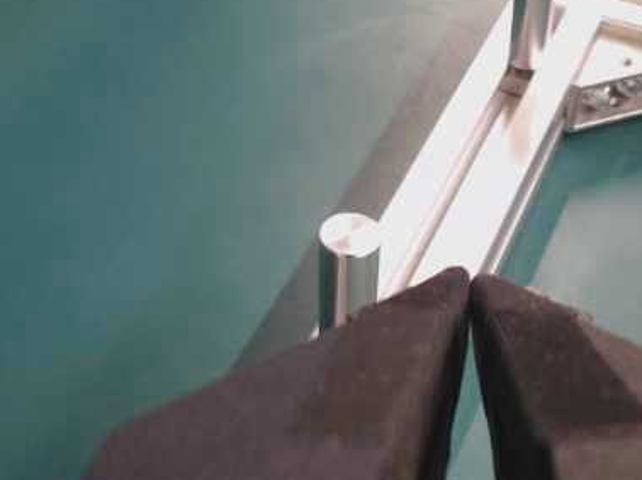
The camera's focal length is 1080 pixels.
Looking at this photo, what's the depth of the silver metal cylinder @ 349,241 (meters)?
0.204 metres
